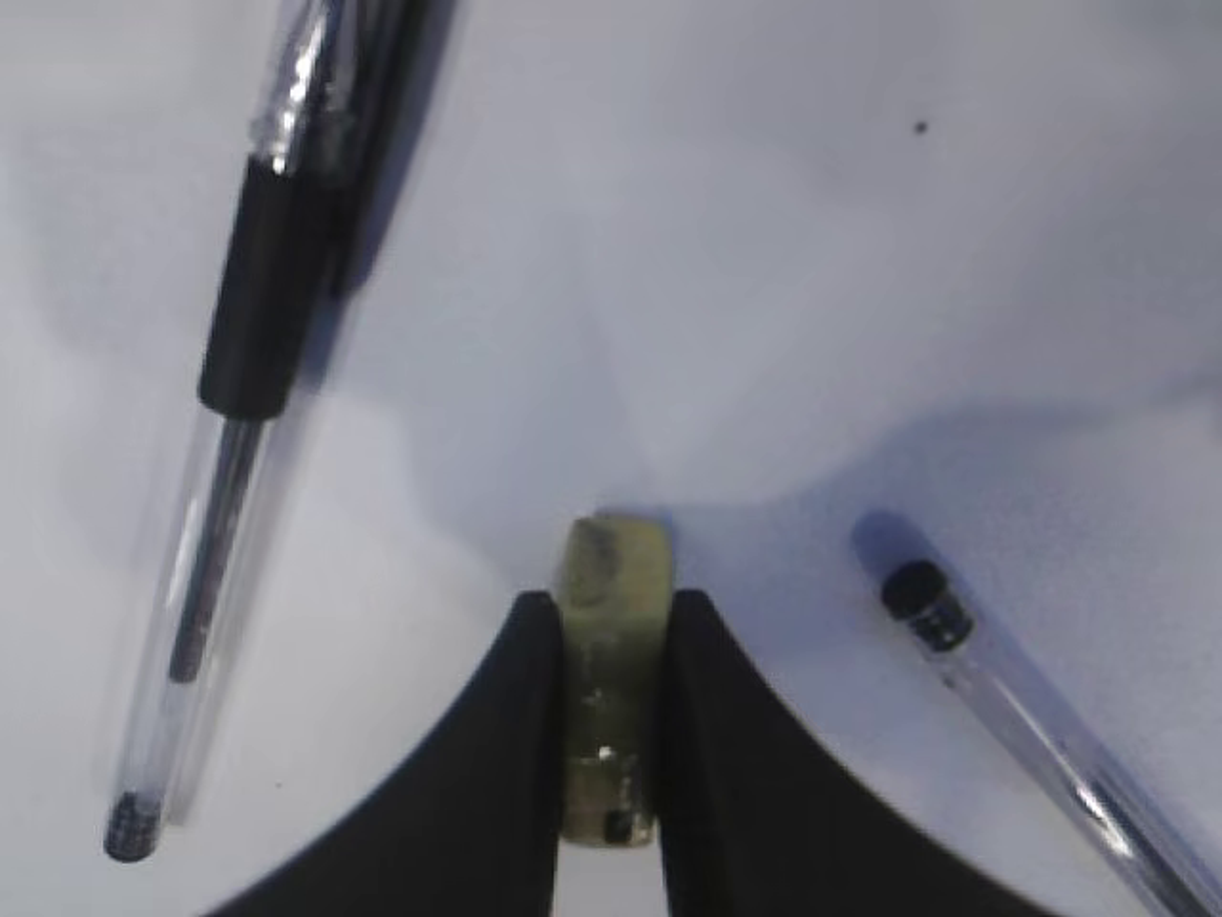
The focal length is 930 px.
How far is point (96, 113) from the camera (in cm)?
10.7
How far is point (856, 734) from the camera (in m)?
0.131
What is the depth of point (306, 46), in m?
0.095
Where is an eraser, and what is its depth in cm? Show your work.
Position in the image: (615, 650)
Edges: (612, 511), (612, 847)
Span in the image = 847 − 511 = 336 px
Physical span ≈ 3.9 cm
Depth = focal length × physical span / span in the image = 930 × 3.9 / 336 = 10.8 cm
